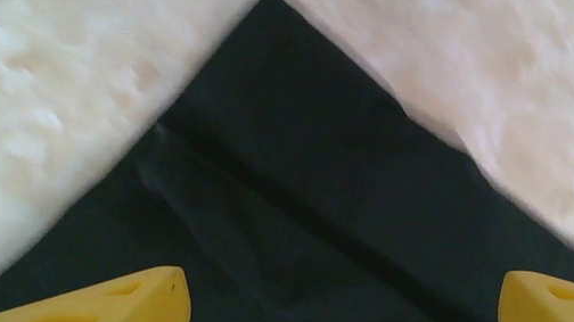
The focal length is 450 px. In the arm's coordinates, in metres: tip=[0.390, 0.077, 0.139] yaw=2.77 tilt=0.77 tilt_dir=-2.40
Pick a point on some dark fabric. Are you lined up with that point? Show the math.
Dark fabric: pixel (344, 245)
Going straight down, the gripper lands at: (237, 256)
Error right in the image ≈ 0.053 m
Error up in the image ≈ 0.005 m
Image right, in the arm's axes = (cos(yaw), sin(yaw)) = (cos(2.77), sin(2.77)) = (-0.932, 0.363)
Image up, in the arm's axes = (-sin(yaw), cos(yaw)) = (-0.363, -0.932)
Move = error right * image right + error up * image up = 0.053 * (-0.932, 0.363) + 0.005 * (-0.363, -0.932) = (-0.051, 0.015) m
New position = tip + move = (0.390, 0.077) + (-0.051, 0.015) = (0.339, 0.092) m
Length of the move = sqrt((-0.051)^2 + 0.015^2) = 0.053 m
Lined up (within 0.02 m)? 0.053 >= 0.02, so no
